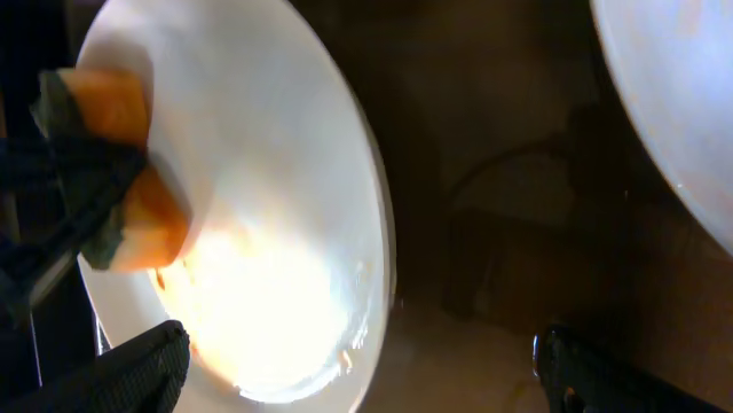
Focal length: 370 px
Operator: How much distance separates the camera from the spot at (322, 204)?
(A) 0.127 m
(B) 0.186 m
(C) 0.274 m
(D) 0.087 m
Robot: A
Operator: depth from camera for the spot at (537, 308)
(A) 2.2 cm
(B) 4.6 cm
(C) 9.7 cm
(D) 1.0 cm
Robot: C
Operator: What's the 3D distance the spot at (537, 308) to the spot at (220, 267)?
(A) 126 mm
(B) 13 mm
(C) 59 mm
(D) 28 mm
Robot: A
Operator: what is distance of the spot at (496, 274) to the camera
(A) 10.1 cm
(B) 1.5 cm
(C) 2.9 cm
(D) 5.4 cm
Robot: A
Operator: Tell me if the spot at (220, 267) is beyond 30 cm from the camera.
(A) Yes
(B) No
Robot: B
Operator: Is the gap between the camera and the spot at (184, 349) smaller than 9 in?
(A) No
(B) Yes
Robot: B
